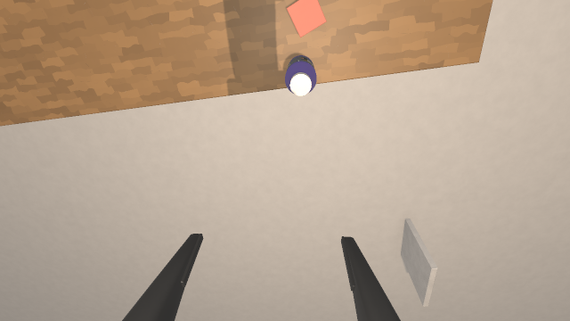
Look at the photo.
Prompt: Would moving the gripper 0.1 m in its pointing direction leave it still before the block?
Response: Yes.

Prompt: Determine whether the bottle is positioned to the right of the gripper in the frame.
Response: Yes.

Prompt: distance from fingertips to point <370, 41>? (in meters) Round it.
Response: 0.41

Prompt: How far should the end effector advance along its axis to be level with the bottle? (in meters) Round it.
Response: 0.24

